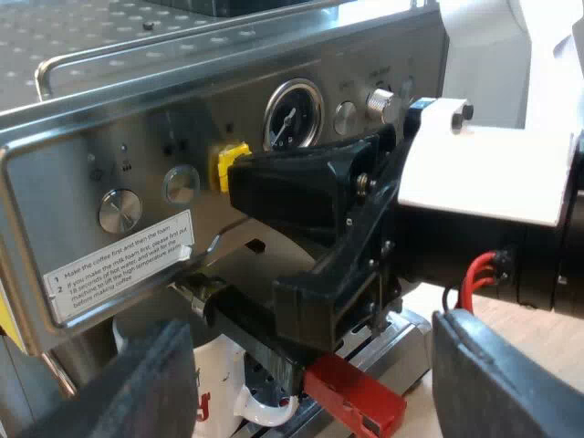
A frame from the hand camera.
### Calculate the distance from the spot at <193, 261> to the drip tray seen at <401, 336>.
~26.0cm

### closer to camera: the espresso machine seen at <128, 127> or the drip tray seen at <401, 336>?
the espresso machine

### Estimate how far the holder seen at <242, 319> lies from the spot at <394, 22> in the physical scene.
~18.7cm

